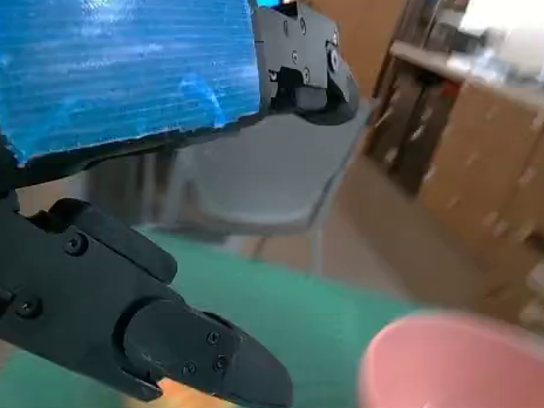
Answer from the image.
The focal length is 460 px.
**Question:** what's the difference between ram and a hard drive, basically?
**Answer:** ram holds data temporarily while the computer is using it, while a hard drive keeps data even when the power is off.

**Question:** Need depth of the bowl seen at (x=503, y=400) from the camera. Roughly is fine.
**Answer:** Its depth is about 1 foot.

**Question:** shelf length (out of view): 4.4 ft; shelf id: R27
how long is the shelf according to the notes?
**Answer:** 4.4 ft

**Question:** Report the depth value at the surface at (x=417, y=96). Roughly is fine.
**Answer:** Its depth is about 8 feet.

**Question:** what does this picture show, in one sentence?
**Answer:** a close-up of a black robot gripper with blue tape on it, above a green surface with a pink rounded object nearby and a blurry room behind.

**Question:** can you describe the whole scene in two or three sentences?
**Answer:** black gripper fingers, one covered in shiny blue tape, reach in from the left over a green surface. a pink, rounded object sits at the lower right, and a bit of something orange peeks out under the lower finger. behind that there's a grey chair and brown wooden cabinets, all blurred.

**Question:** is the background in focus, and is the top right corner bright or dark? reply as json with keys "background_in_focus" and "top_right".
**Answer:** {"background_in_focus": false, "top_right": "bright"}

